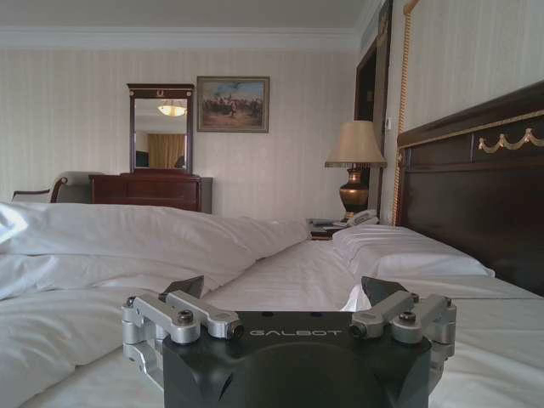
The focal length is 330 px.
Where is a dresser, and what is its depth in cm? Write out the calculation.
Position in the image: (163, 189)
Endpoints: (91, 184), (210, 194)
Size in pixels = sqrt((210 - 91)^2 + (194 - 184)^2) = 119 px
Actual size: about 120.0 cm
Depth = focal length * actual size / size in pixels = 330 * 120.0 / 119 = 332.8 cm
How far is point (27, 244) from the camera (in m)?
0.60
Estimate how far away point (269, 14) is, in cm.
323.8
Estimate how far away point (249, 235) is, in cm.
116.8
